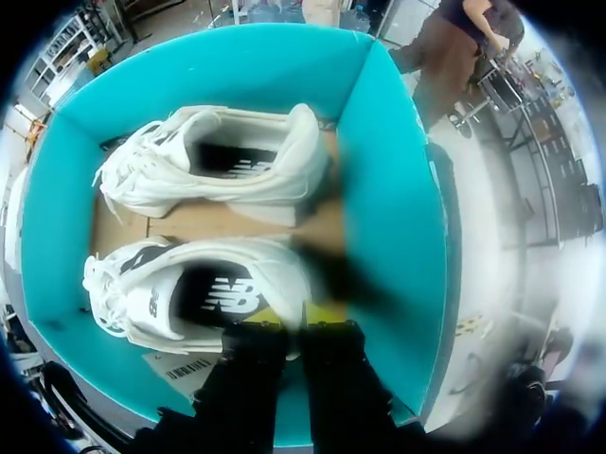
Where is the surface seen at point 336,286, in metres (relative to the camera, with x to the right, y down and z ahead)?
(0.045, 0.064, 0.218)

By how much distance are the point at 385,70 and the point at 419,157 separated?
78 mm

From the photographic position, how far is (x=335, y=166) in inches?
9.16

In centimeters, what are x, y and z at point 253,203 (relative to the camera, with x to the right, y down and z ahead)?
(-4.2, -2.5, 18.9)

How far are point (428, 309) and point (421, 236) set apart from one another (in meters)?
0.040

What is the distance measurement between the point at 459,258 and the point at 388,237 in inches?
9.44

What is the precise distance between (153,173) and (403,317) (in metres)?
0.204

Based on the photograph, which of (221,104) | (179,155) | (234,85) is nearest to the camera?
(179,155)

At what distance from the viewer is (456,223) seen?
25.5 cm

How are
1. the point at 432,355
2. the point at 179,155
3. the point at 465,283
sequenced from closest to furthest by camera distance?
the point at 432,355, the point at 179,155, the point at 465,283

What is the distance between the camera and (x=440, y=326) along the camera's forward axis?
0.235 feet

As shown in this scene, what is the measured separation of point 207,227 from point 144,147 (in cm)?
11.9

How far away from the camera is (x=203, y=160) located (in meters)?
0.184

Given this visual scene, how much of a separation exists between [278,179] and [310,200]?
101mm

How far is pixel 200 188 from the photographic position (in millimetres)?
131

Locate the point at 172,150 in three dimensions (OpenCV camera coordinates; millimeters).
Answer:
(-86, -54, 111)

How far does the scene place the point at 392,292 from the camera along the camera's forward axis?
123 millimetres

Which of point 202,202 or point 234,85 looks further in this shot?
point 202,202

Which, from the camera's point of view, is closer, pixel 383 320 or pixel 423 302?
pixel 423 302

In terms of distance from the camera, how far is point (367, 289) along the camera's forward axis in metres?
0.163

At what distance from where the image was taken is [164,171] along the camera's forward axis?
0.384 feet

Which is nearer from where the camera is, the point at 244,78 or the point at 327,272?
the point at 244,78

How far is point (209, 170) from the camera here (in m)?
0.185
